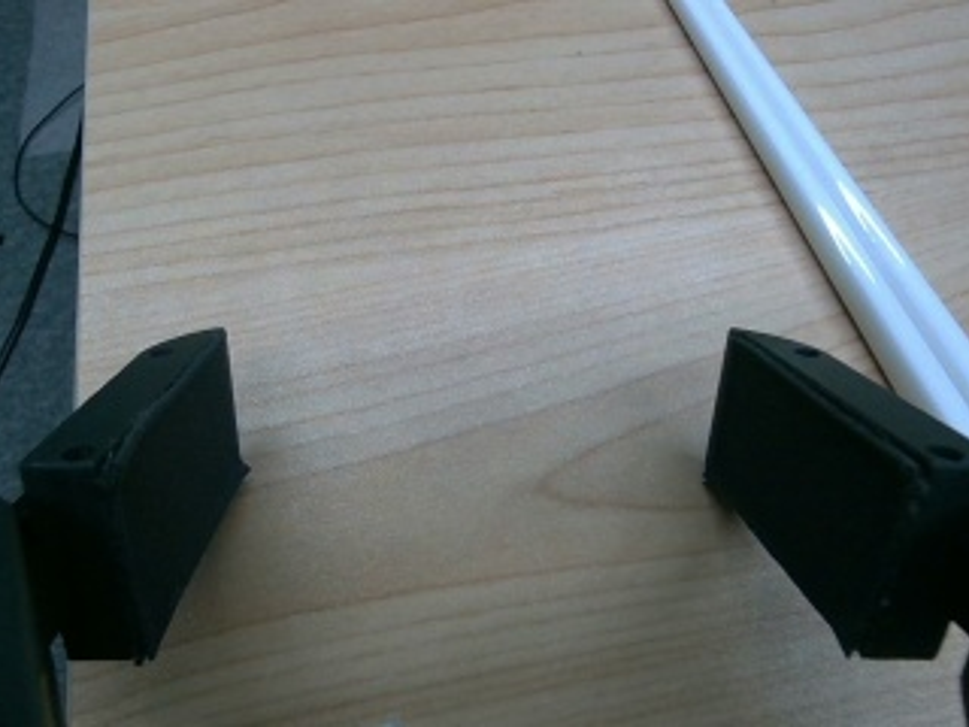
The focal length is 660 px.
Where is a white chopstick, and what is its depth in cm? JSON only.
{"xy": [934, 365], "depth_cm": 10.9}
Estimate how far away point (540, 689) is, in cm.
9.2
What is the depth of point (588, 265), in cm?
12.3
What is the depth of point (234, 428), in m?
0.096
